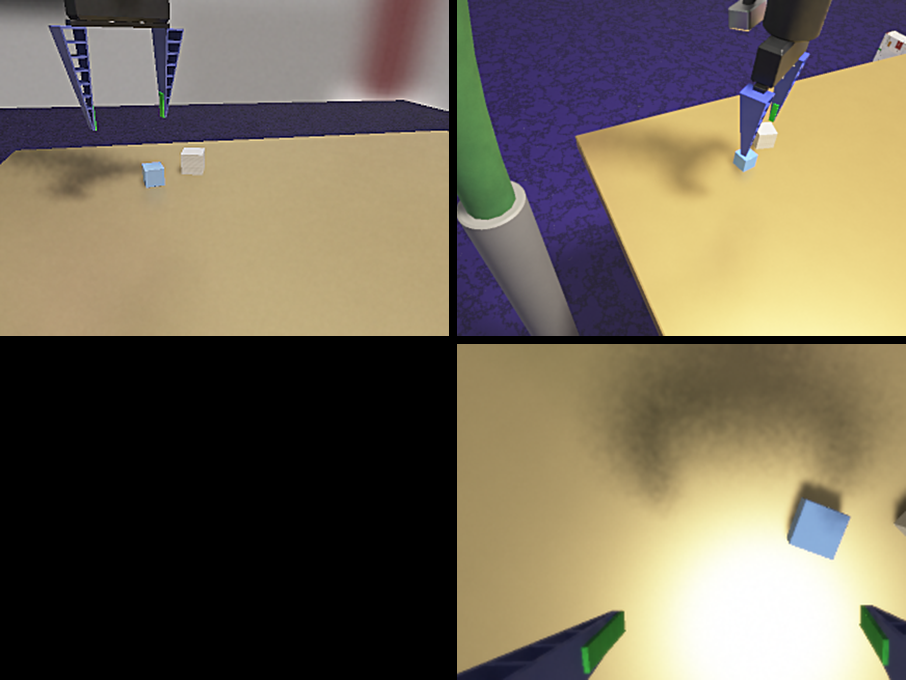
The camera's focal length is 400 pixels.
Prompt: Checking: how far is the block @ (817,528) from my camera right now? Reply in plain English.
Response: Looks like 8.2 inches.

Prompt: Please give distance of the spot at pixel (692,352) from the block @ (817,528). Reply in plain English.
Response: Around 4.9 inches.

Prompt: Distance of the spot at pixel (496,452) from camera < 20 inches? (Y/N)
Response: Y

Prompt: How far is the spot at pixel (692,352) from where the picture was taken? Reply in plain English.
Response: Looks like 9.5 inches.

